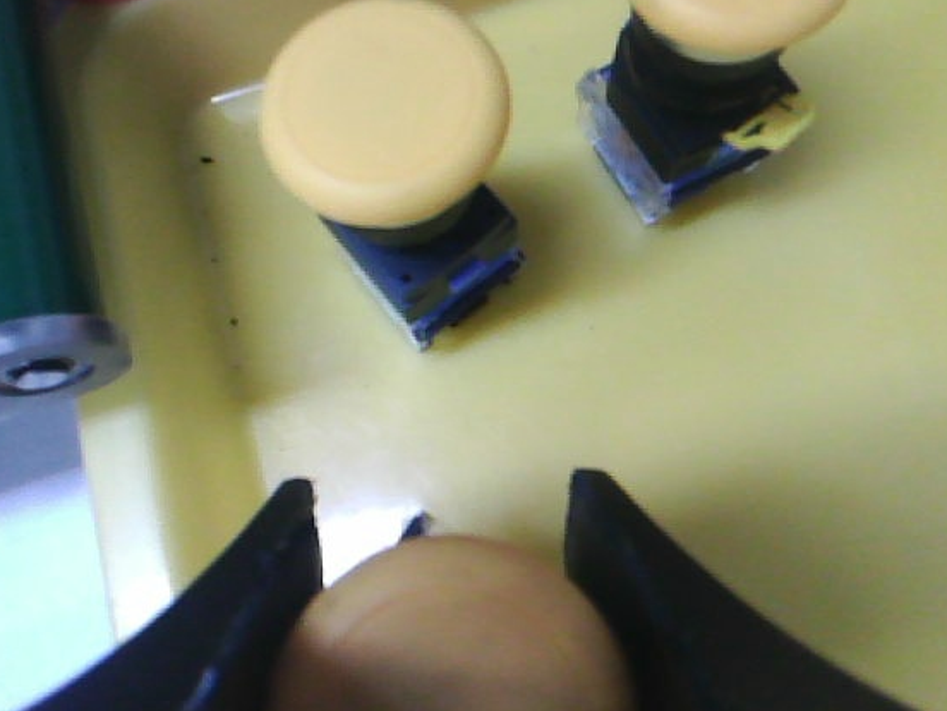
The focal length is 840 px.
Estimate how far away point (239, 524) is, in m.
0.174
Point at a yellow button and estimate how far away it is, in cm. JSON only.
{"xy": [385, 98], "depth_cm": 12.5}
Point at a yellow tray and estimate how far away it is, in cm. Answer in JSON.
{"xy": [771, 359], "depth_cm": 18.7}
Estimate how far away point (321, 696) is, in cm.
8.1
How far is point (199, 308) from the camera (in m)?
0.191
